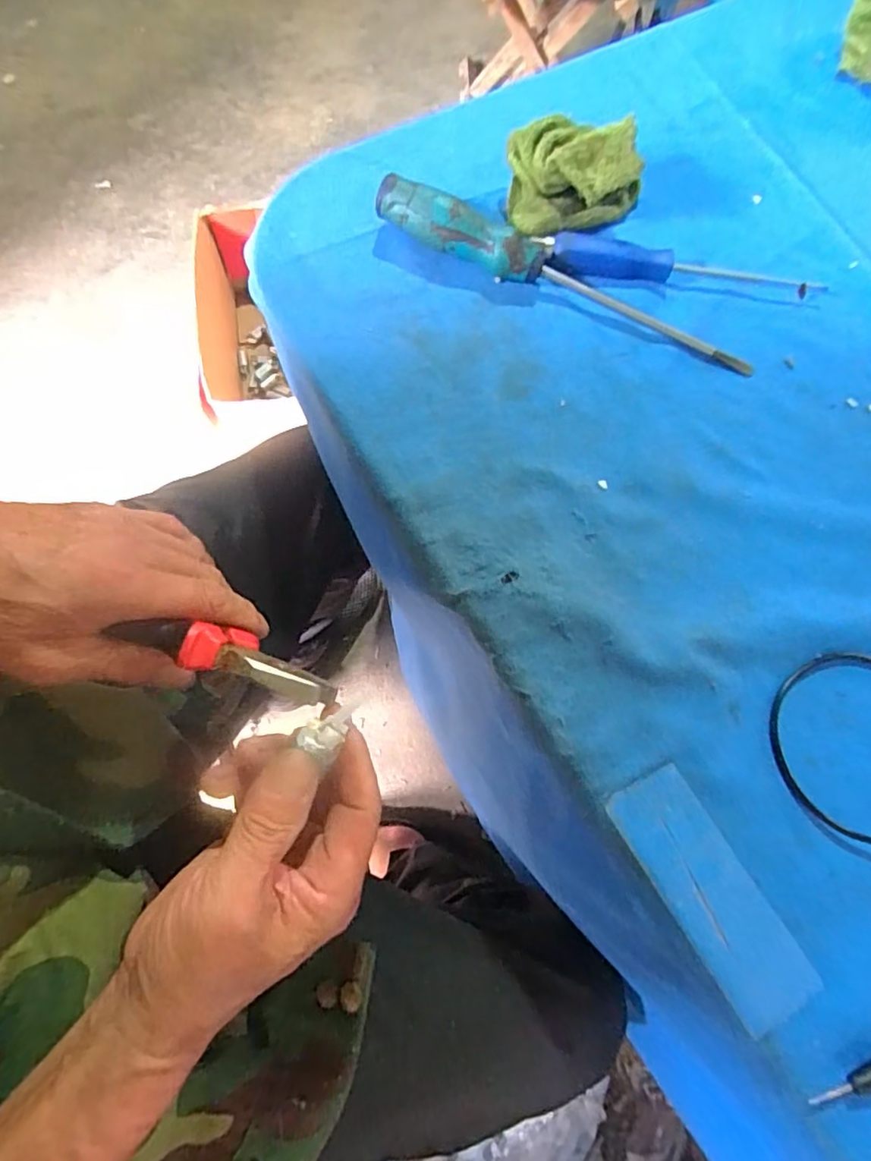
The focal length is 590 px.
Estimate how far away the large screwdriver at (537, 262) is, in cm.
36.2
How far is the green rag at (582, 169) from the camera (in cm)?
37.7
